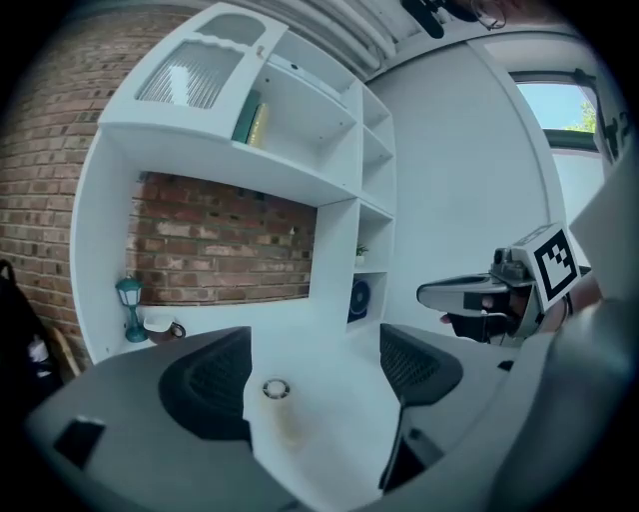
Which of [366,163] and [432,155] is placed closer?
[432,155]

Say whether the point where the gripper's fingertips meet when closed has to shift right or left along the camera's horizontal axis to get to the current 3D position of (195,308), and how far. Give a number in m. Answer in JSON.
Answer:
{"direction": "left", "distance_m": 0.440}

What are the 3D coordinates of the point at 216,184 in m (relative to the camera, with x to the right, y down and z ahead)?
(-0.409, -0.277, 0.501)

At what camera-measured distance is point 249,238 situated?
611 mm

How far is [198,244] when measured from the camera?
48.8cm

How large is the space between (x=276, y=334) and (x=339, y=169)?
2.303 ft

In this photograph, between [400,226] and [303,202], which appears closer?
[303,202]

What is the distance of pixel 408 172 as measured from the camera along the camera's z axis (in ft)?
2.309

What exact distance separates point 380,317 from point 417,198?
63.8cm

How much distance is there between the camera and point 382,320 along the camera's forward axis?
0.728 meters

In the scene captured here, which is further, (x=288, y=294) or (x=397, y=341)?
(x=288, y=294)

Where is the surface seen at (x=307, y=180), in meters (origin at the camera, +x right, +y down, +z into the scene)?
(-0.037, -0.223, 0.429)

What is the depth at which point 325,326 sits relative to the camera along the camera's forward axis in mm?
605

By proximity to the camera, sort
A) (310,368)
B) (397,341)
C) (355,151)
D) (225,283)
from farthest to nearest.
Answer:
(225,283), (355,151), (310,368), (397,341)

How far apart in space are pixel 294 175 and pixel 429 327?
33.54 inches

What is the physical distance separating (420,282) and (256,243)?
79.0 centimetres

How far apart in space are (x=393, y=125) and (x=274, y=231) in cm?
102.0

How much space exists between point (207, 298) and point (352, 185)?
28.32 inches

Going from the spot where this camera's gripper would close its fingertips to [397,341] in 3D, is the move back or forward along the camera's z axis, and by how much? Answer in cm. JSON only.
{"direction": "back", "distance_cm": 4.5}

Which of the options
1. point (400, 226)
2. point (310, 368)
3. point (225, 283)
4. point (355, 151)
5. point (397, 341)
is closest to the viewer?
point (397, 341)

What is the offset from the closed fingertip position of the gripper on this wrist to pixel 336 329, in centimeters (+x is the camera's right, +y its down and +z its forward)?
(6.2, 24.2, 44.6)

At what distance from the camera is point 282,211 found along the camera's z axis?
2.273 feet

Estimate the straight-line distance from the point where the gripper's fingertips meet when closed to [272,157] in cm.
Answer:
37.3

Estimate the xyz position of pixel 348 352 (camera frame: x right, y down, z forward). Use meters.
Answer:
(0.102, 0.337, 0.461)

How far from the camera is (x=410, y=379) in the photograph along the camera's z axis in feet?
0.165

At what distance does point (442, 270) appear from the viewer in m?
0.579

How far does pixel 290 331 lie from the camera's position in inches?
22.03
